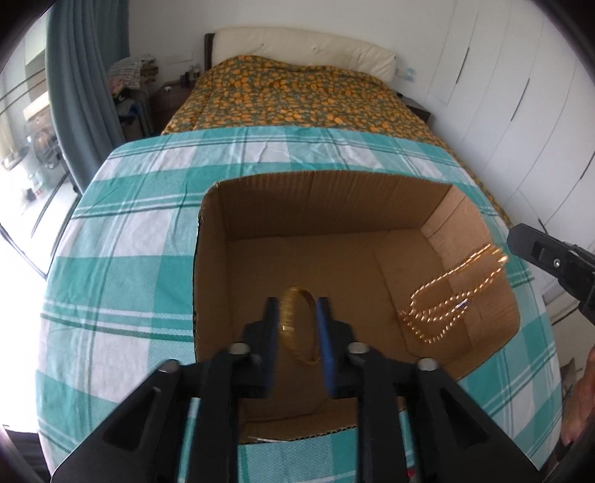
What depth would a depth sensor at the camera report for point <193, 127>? 97.5 centimetres from the camera.
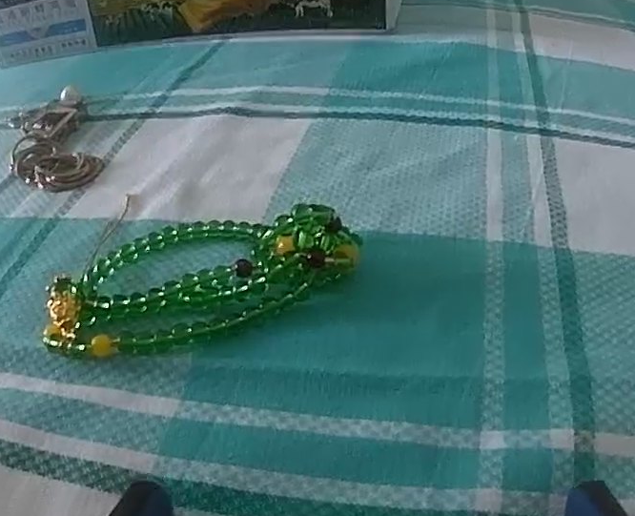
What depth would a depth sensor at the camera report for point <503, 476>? 11.7 centimetres from the camera.
